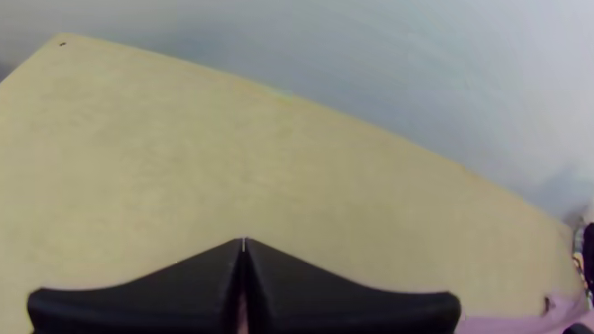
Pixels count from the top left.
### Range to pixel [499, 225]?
355 mm

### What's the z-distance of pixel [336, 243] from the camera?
241 mm

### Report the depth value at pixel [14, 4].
287 mm

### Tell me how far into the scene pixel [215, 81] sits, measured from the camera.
316 mm

